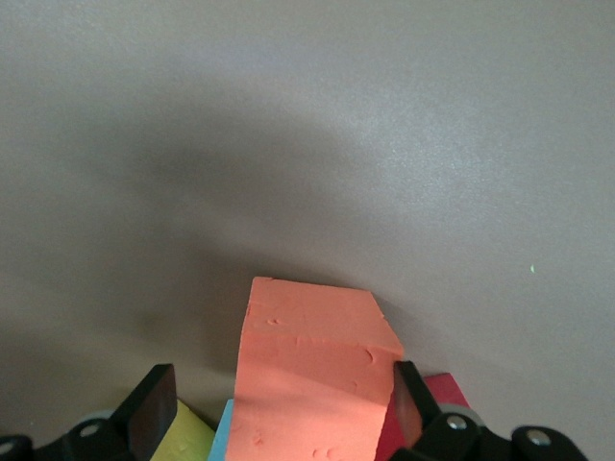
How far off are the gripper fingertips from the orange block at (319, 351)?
32 mm
